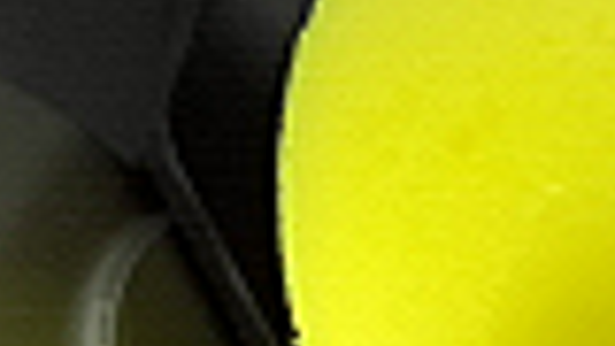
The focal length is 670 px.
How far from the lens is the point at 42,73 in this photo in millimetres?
333

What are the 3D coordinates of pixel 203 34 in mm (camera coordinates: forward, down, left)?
(216, -42, 31)

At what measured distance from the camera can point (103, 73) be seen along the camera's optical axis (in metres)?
0.312

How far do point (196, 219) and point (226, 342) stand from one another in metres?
0.036

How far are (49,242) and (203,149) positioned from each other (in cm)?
4.7

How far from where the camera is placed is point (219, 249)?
7.37 inches

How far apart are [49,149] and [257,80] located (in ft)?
0.213

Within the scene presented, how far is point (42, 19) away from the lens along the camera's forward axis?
0.329 meters

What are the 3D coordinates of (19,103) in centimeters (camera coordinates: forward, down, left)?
(18.8, -1.8, 7.5)

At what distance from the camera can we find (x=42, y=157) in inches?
7.17

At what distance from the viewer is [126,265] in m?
0.180

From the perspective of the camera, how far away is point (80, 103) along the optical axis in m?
0.322

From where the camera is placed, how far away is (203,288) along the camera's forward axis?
0.629 feet

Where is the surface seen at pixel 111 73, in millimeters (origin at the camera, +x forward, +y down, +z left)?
(310, -43, 85)

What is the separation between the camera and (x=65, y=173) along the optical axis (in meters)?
0.183
